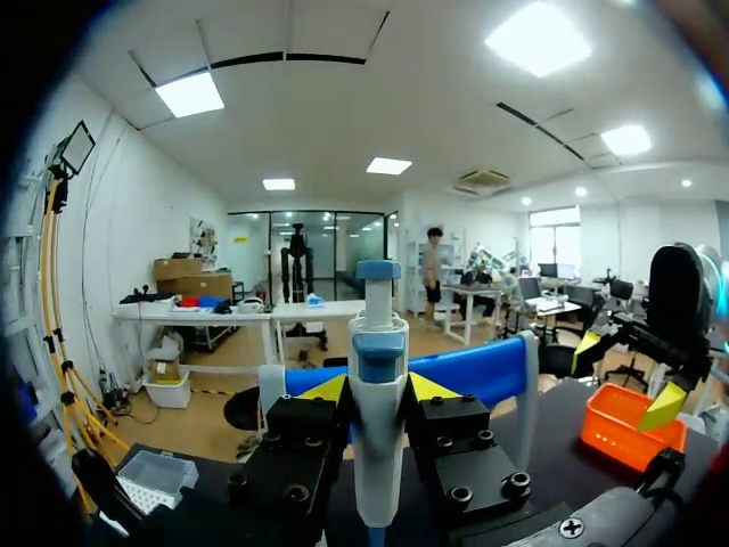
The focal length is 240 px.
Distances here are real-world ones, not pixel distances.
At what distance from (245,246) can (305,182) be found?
229.5 centimetres

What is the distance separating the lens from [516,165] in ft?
9.585

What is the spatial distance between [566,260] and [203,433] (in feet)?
21.747

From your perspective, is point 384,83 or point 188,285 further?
point 188,285

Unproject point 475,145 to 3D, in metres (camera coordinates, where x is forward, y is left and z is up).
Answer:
(2.528, -1.269, 1.783)

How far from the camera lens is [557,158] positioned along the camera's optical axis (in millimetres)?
2330

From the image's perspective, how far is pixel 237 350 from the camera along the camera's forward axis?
8.572 feet

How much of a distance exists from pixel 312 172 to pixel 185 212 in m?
2.263

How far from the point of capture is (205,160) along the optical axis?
2.529 m

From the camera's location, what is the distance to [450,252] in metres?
4.890

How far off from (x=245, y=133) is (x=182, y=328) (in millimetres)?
2480

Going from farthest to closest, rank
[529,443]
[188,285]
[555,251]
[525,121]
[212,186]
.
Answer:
[555,251] → [212,186] → [188,285] → [525,121] → [529,443]

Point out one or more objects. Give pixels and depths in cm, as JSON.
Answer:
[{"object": "blue collar", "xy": [378, 343], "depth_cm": 10.0}]

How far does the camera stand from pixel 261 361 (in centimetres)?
240.8

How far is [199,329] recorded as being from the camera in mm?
2385

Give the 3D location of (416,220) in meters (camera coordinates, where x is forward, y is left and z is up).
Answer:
(4.730, -0.813, 1.302)

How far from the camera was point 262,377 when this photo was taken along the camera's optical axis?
0.537 ft

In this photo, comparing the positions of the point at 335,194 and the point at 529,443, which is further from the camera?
the point at 335,194
